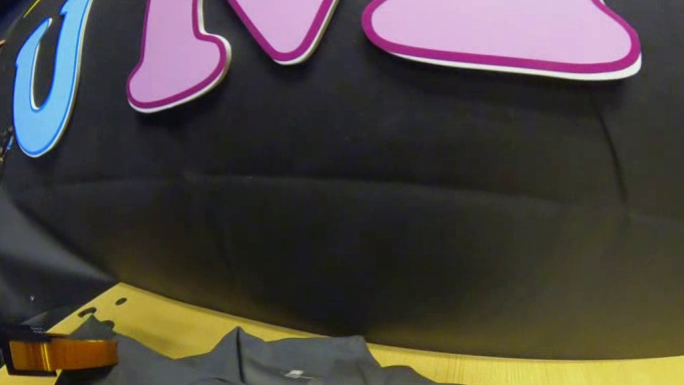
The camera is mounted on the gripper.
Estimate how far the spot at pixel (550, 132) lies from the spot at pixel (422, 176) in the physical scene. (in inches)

Taking depth into account, the spot at pixel (422, 176) and the spot at pixel (550, 132) are 3.5 inches apart.

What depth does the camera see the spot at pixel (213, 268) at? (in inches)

Seen from the camera, the spot at pixel (213, 268) lies at a depth of 13.0 inches.

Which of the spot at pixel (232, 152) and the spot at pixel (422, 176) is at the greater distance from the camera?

Of the pair the spot at pixel (232, 152) and the spot at pixel (422, 176), the one farther out is the spot at pixel (232, 152).

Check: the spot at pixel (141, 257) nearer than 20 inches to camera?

yep

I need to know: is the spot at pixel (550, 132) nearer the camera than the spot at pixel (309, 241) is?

yep

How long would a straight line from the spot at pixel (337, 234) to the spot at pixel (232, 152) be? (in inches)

Taking depth into account, the spot at pixel (337, 234) and the spot at pixel (232, 152) are 4.4 inches apart.

